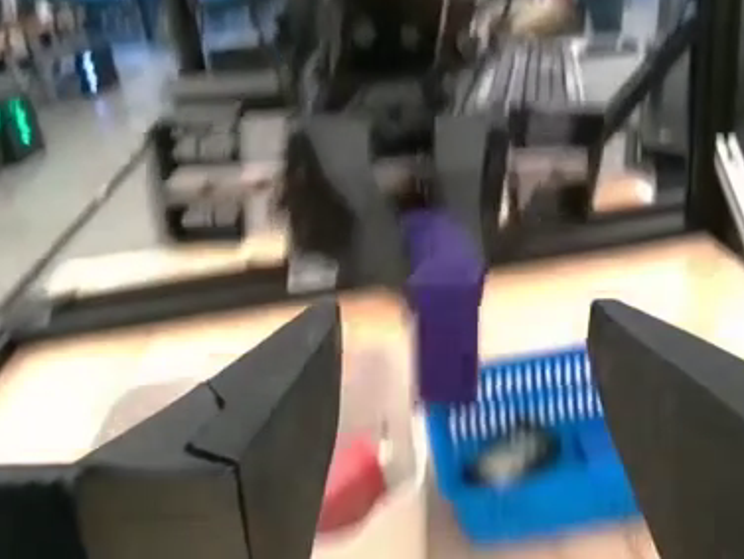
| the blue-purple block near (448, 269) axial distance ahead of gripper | 2 in |
